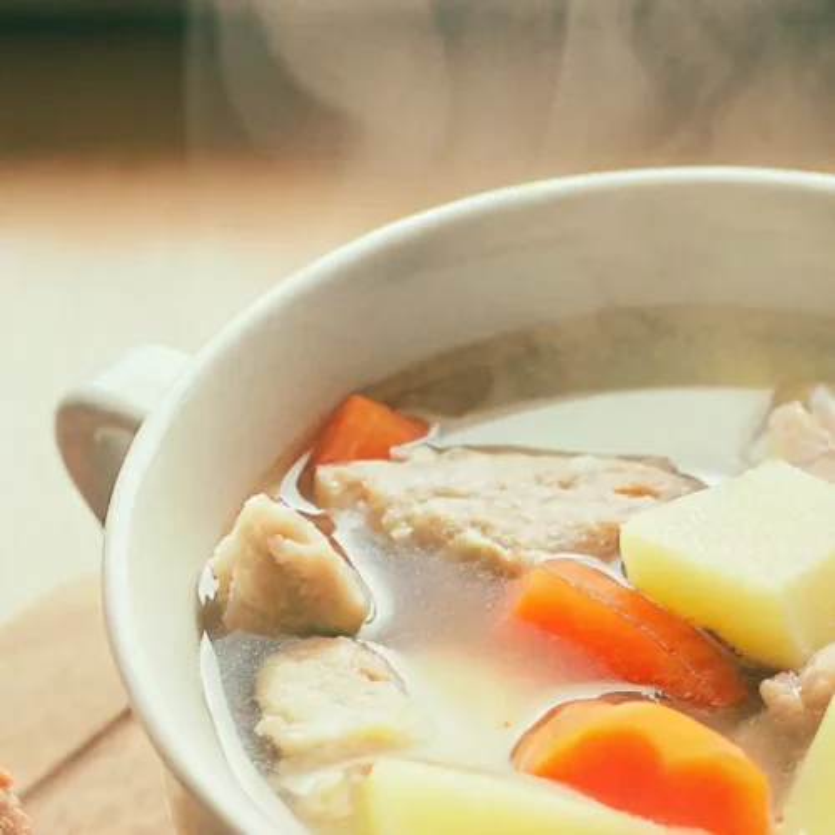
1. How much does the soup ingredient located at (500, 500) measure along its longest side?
The true length of the soup ingredient located at (500, 500), not its pixel size, is 46 mm.
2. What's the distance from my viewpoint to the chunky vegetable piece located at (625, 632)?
The depth of the chunky vegetable piece located at (625, 632) is 236 mm.
